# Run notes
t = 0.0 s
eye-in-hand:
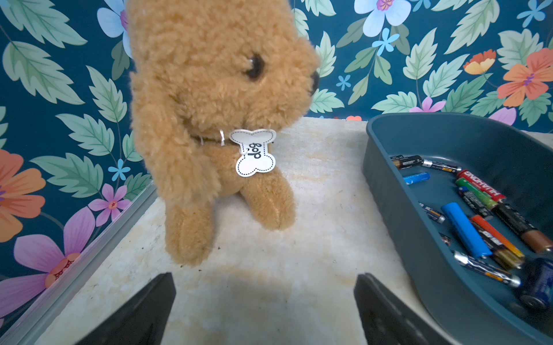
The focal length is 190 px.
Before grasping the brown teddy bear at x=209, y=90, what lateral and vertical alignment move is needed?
4.0 centimetres left, 7.6 centimetres up

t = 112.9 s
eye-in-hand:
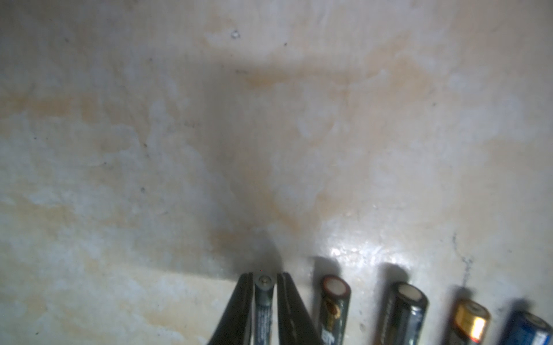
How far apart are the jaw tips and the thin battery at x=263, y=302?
About 0.9 centimetres

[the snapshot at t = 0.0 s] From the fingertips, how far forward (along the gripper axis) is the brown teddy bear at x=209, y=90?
About 7.4 centimetres

